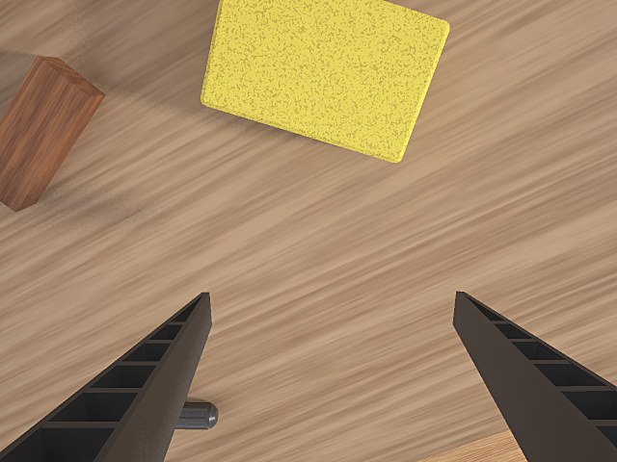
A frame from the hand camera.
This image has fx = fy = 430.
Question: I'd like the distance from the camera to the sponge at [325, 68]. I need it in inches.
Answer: Around 7.1 inches.

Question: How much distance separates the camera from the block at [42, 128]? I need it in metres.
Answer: Around 0.211 metres.

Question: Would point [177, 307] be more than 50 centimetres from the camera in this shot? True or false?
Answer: False.

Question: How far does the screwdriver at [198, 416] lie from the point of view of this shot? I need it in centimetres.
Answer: Around 27.4 centimetres.

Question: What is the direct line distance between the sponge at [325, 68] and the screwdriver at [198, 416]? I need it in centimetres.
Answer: Around 22.3 centimetres.

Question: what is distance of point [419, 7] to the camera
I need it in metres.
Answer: Around 0.204 metres.

